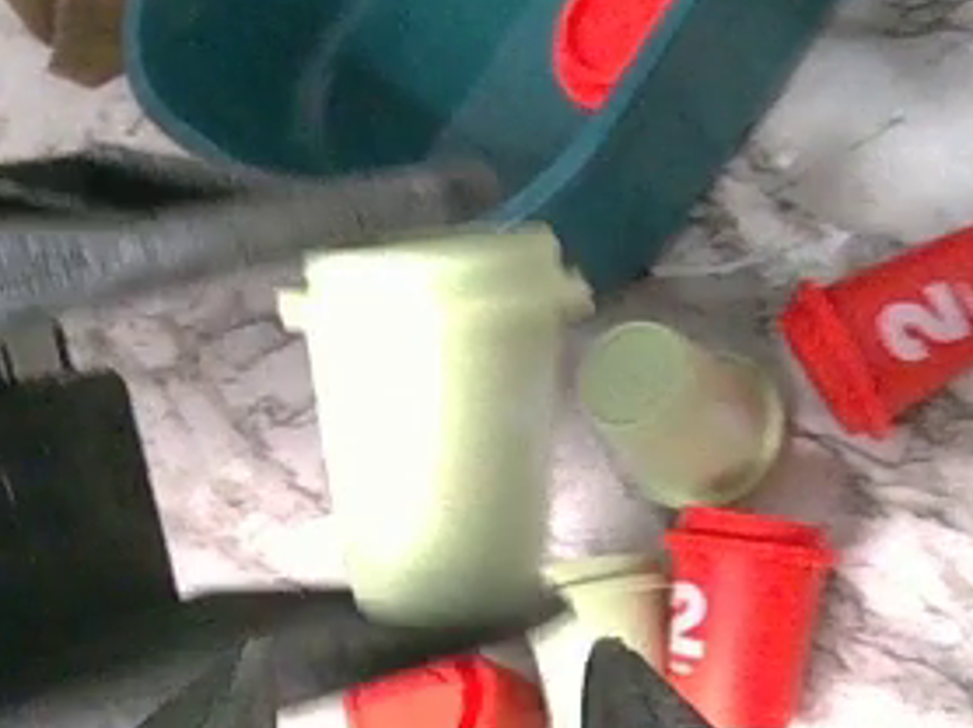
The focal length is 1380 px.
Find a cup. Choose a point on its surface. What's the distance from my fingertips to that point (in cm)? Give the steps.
Where the fingertips would meet: pixel (395, 688), depth ≈ 14.9 cm
Cup: pixel (887, 337), depth ≈ 26.6 cm
Forward = object depth - fingertip depth = 26.6 - 14.9 = 11.7 cm
Right of the fingertips ≈ 9.1 cm
Down from the fingertips ≈ -5.4 cm
Total distance = sqrt(forward^2 + right^2 + down^2) = sqrt(11.7^2 + 9.1^2 + (-5.4)^2) = 15.8 cm
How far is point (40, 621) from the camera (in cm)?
19.9
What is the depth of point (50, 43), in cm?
44.1
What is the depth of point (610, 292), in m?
0.328
